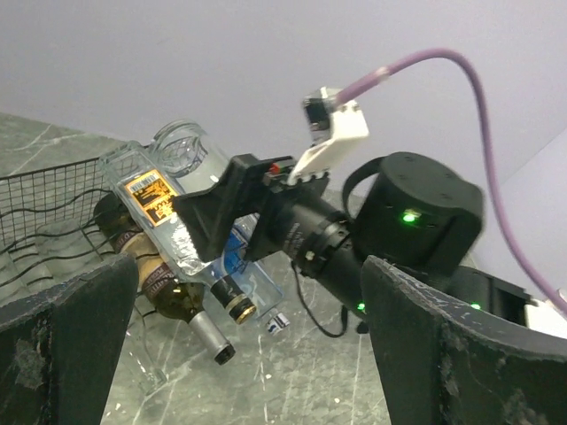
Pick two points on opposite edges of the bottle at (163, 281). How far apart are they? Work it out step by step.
Real size ≈ 29.0 cm
Opposite edges: (93, 209), (234, 354)
Size in the image = √((234 − 93)² + (354 − 209)²) = 202 px
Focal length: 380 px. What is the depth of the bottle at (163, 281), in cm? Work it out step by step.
Depth = focal length × real size / size in the image = 380 × 29.0 / 202 = 54.6 cm
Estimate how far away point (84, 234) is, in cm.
58.1
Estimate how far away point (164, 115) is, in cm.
74.0
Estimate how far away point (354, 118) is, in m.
0.287
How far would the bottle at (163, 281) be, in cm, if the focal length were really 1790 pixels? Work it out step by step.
Depth = focal length × real size / size in the image = 1790 × 29.0 / 202 = 257.0 cm
